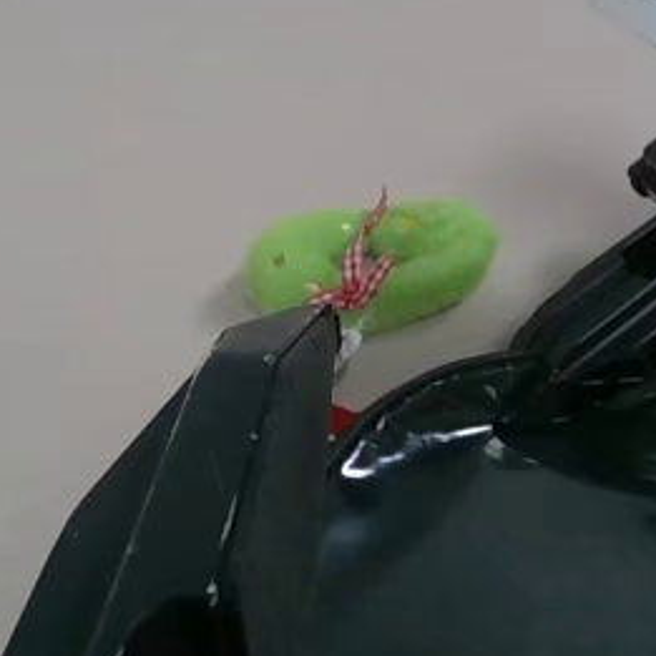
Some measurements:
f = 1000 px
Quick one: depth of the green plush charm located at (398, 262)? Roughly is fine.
12 inches.
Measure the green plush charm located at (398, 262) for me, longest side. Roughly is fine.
3 inches.
